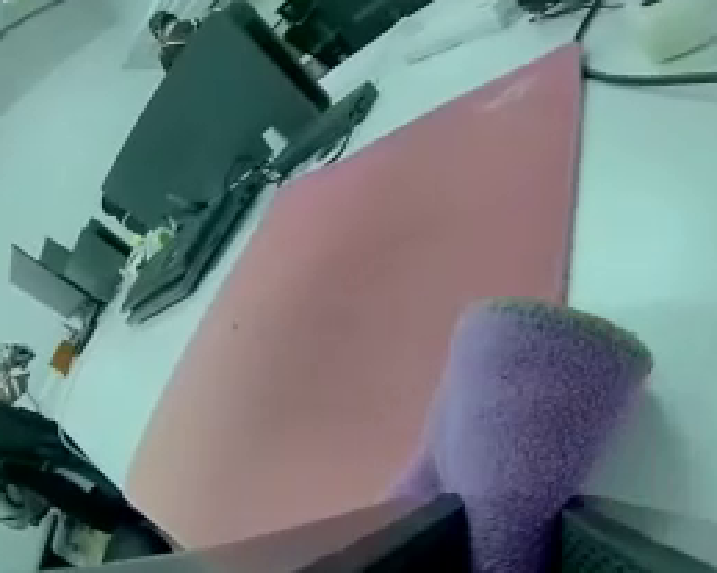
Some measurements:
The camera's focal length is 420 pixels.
depth reading for the cloth @ (513, 488) = 0.088 meters.
the spot at (391, 167) / the cloth @ (513, 488) distance = 0.318 meters.
distance from the spot at (247, 308) to the spot at (330, 233) = 0.110 meters.
the spot at (247, 308) observed depth = 0.412 meters.
the spot at (391, 167) observed depth = 0.367 meters.
closer to camera (the spot at (275, 316) vs the spot at (505, 555)) = The spot at (505, 555).
the spot at (211, 325) distance to camera = 0.468 meters.
